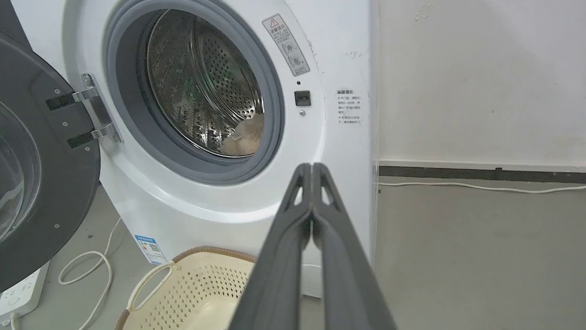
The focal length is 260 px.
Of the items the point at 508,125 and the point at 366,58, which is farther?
the point at 508,125

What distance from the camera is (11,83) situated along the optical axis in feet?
1.307

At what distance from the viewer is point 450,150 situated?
845 mm

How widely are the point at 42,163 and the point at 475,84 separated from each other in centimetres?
102.8

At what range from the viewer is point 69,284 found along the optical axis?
77.7 cm

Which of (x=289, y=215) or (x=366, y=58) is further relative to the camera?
(x=366, y=58)

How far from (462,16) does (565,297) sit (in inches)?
27.87

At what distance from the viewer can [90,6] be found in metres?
0.405

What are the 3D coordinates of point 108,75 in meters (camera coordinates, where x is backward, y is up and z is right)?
(-0.467, 0.160, -0.331)

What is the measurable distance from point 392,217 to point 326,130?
0.549m

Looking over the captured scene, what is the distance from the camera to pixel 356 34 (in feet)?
0.949

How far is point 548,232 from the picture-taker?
0.651 metres

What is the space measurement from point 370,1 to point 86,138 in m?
0.536

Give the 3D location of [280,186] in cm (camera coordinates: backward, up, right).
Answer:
(-47.2, -3.8, -2.4)

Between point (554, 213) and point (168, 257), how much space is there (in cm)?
108.4

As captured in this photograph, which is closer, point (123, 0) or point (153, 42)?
point (123, 0)

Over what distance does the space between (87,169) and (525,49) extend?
1.071m

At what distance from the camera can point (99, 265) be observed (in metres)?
0.825

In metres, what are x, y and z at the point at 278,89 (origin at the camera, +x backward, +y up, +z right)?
(-0.382, 0.111, -0.021)

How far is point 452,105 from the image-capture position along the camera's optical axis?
2.533 ft

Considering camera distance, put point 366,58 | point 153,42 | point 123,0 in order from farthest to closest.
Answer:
point 153,42 → point 123,0 → point 366,58

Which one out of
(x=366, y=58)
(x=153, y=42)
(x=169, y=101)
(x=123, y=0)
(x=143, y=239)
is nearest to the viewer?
(x=366, y=58)

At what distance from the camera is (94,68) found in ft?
1.541
